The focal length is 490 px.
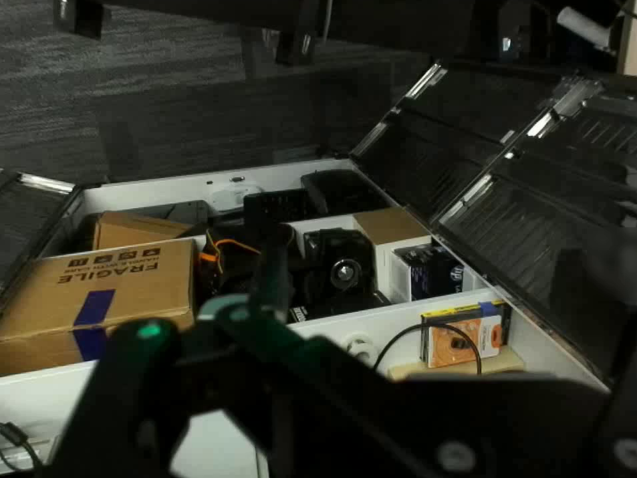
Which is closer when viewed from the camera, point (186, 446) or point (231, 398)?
point (231, 398)

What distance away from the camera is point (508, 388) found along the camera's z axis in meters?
0.092

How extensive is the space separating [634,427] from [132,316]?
2.887 feet

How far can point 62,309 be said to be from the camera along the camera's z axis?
89.2cm

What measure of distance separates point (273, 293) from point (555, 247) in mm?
754

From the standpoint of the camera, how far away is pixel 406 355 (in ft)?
2.772

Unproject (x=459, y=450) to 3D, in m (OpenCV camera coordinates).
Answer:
(0.019, 0.029, 0.067)

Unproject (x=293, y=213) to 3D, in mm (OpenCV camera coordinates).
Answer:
(-71, -74, 1427)

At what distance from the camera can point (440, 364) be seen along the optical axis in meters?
0.840

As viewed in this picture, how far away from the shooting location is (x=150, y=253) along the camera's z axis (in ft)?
3.550

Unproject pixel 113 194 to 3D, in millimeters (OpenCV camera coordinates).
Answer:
(-602, -130, 1460)

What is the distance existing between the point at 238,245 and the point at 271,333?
38.76 inches

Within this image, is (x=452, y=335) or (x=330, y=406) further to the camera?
(x=452, y=335)

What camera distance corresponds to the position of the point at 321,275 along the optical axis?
104.2 cm

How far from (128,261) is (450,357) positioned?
0.685m

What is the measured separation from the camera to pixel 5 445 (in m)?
0.718

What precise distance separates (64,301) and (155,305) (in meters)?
0.176

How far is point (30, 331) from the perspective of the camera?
82.6 centimetres

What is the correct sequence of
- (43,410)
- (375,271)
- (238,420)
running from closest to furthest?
(238,420)
(43,410)
(375,271)

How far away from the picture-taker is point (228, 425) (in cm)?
82.8

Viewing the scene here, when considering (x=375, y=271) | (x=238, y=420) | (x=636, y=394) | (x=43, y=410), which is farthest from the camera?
(x=375, y=271)

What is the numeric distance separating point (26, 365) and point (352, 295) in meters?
0.606

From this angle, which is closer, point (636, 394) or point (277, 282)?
point (636, 394)
